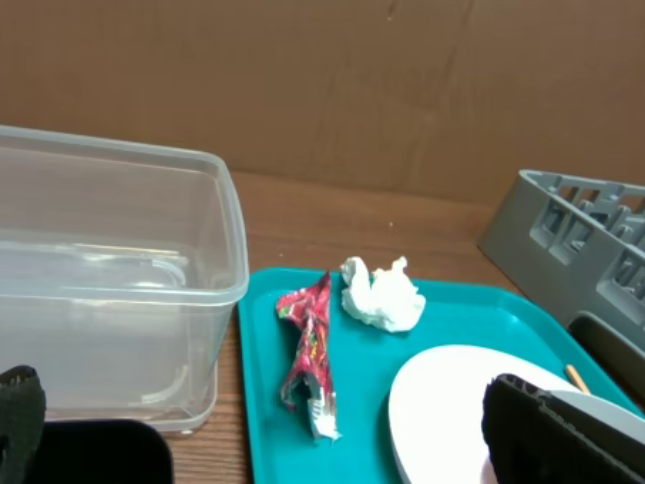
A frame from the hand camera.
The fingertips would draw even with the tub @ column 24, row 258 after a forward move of 254 millimetres.
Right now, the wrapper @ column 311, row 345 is 208 millimetres from the gripper tips.
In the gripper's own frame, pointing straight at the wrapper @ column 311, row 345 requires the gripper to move down.
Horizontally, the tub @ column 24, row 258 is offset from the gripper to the left.
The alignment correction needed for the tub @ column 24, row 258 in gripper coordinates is 195 millimetres to the left and 114 millimetres down.
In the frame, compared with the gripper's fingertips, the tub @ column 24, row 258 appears higher.
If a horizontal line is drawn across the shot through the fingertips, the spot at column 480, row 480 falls below it.
